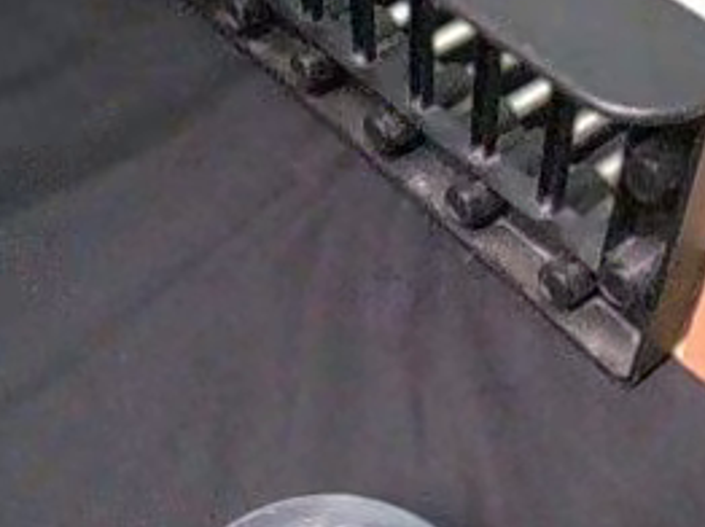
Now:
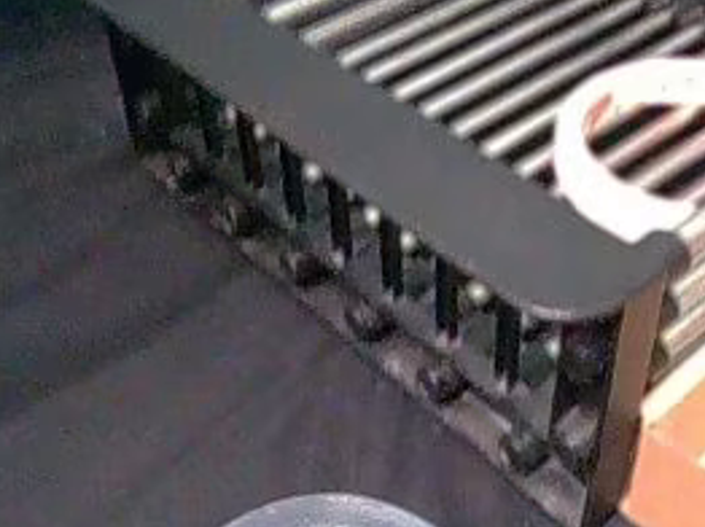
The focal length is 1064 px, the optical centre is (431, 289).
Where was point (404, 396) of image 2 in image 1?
[431, 219]
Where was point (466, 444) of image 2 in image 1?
[500, 275]
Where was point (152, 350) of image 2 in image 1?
[143, 160]
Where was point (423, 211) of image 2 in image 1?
out of view
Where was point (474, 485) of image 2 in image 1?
[508, 319]
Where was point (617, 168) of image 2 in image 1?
out of view
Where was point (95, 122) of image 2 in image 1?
out of view
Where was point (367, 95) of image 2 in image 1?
out of view
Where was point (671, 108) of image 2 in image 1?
out of view
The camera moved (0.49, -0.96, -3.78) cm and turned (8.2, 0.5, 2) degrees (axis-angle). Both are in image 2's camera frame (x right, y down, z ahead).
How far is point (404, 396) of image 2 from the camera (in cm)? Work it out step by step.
In image 1: (431, 219)
Lens distortion: small
With the camera's turn undone = (431, 219) rotated by (-8.2, -0.5, -2) degrees = (422, 372)
Shift in y = 372 - 396 = -24 px
Pixels from centre = 372 - 289 = 83 px
Depth = (focal length * move down - pixels from centre * move ahead) / shift = (1064 * (-0.96) - 83 * (-3.78)) / (-24) = (-1021.44 - (-313.74)) / (-24) = -707.7 / (-24) = 29.5 cm
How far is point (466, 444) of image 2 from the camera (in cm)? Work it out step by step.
In image 1: (500, 275)
Lens distortion: small
With the camera's turn undone = (500, 275) rotated by (-8.2, -0.5, -2) degrees = (493, 426)
Shift in x = 493 - 466 = 27 px
Pixels from centre = 493 - 431 = 62 px
Depth = (focal length * move right - pixels from centre * move ahead) / shift = (1064 * 0.49 - 62 * (-3.78)) / 27 = (521.36 - (-234.36)) / 27 = 755.72 / 27 = 28.0 cm
